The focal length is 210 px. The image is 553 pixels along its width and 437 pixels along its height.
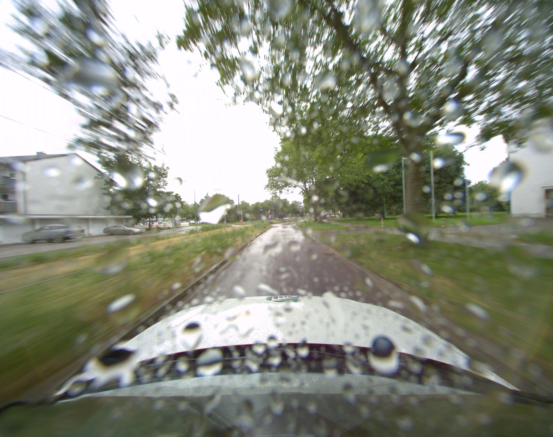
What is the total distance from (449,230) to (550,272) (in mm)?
11379

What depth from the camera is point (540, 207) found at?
69.6 feet

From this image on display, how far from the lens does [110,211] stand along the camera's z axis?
35.9 meters

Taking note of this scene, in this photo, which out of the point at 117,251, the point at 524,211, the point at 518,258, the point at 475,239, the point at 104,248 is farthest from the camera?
the point at 524,211

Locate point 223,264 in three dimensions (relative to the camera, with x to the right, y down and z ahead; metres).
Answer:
(-1.90, 1.55, 6.94)

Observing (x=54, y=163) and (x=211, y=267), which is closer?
(x=211, y=267)

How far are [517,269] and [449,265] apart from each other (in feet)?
3.95

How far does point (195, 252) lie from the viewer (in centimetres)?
723

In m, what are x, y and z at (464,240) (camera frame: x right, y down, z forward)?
(8.12, 1.01, 9.12)

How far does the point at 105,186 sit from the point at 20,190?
35.5 ft

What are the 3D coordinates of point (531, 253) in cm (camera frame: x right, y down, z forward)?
(708, 101, 584)

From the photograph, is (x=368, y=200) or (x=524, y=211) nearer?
(x=524, y=211)

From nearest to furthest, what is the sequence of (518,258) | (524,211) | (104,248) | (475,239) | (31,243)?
(518,258), (475,239), (104,248), (31,243), (524,211)

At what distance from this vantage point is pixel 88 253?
11.2 m

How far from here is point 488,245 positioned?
25.9 feet

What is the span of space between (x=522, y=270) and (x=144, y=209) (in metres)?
37.5

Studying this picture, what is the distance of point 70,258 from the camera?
10160 mm

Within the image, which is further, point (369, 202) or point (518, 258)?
point (369, 202)

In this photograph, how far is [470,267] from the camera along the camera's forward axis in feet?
16.7

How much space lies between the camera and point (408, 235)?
782cm

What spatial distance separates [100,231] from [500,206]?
94.8m

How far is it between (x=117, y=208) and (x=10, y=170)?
36.5 feet

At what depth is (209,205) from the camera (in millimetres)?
63894
